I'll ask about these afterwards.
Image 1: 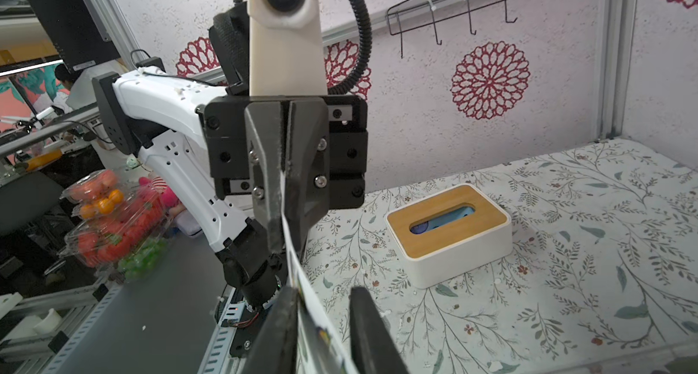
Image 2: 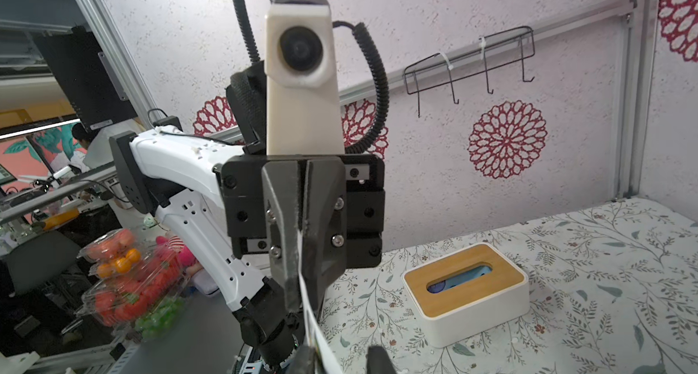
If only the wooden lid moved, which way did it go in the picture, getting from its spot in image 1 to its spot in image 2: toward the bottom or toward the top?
toward the bottom

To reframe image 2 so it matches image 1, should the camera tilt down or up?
down

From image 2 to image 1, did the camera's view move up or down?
down

